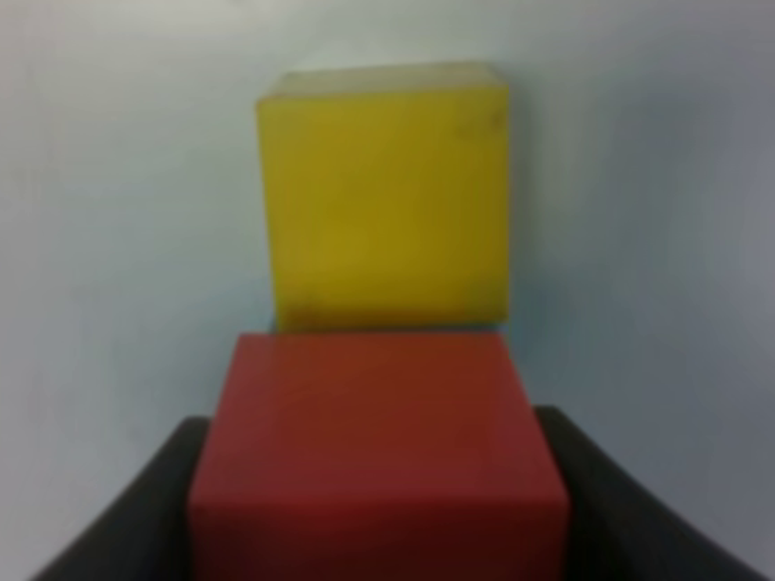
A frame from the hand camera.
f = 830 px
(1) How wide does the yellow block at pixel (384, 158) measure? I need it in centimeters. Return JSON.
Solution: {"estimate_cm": 4.0}
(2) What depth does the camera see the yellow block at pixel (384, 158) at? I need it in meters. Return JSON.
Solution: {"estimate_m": 0.139}
